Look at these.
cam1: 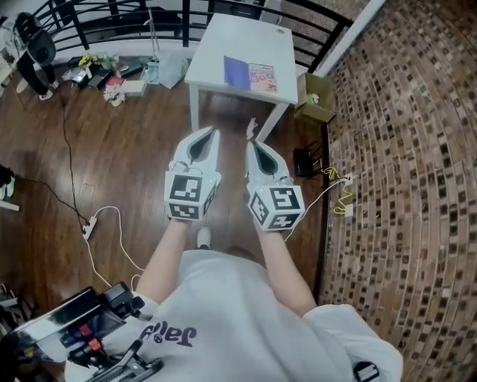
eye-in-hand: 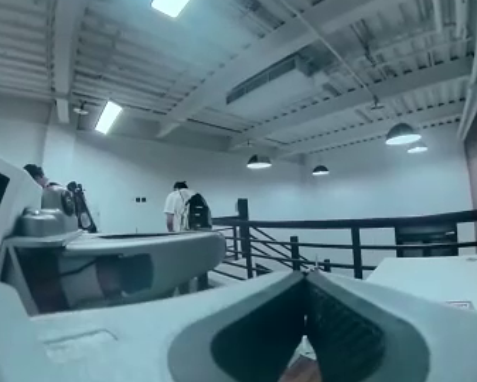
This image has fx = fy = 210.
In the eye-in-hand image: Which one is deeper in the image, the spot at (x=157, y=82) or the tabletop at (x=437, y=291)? The spot at (x=157, y=82)
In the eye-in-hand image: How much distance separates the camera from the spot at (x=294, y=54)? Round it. 7 feet
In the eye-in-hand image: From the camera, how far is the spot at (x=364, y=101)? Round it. 10 feet
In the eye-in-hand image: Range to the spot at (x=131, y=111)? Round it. 14 feet
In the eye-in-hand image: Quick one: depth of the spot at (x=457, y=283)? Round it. 2 feet
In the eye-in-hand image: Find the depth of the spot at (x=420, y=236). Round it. 17 feet
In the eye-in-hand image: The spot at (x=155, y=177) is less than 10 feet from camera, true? No
